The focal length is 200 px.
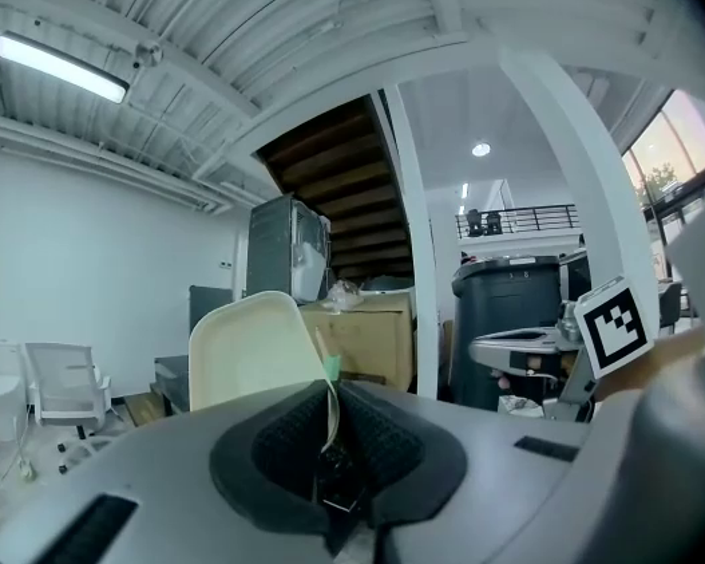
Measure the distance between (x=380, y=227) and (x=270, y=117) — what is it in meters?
1.572

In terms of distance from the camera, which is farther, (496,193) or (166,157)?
(496,193)

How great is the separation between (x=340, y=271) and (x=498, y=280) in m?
2.372

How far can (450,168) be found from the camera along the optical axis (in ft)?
16.433

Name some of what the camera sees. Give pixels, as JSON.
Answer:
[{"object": "soap dish", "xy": [250, 348]}]

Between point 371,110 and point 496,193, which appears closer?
point 371,110

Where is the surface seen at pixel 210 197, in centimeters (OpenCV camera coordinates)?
(-177.2, -108.0, 207.4)

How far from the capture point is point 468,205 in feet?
20.192

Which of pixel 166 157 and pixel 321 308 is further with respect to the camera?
pixel 166 157

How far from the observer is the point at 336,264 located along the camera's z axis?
281.9 cm

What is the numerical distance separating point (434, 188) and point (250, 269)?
19.601ft

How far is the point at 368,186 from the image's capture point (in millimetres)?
1977

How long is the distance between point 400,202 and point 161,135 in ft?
8.729

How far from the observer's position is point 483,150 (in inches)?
166.44

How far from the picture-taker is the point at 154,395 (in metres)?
1.304

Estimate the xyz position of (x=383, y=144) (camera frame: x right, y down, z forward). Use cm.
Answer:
(29.2, -120.1, 156.7)

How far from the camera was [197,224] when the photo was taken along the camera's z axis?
89.32 inches

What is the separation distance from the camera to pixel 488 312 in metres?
0.883
